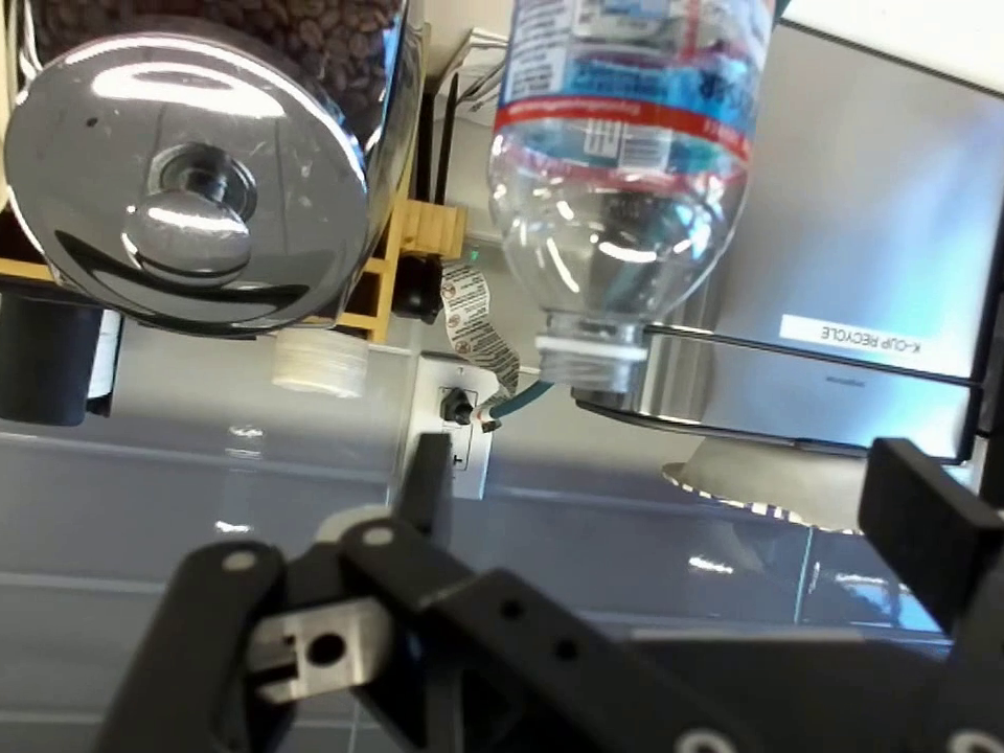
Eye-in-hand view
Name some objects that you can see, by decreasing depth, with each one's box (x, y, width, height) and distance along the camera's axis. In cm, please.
white power outlet: [407, 355, 91, 144], 61.7 cm
coffee bean jar: [5, 0, 416, 337], 28.3 cm
clear plastic bottle: [488, 0, 286, 392], 16.8 cm

